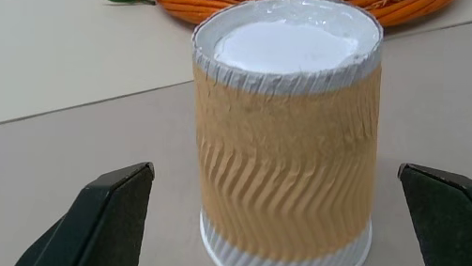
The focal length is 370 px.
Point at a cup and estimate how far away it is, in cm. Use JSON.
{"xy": [287, 66], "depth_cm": 9.3}
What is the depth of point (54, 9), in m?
0.35
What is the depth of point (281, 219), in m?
0.11
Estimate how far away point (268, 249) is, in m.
0.12
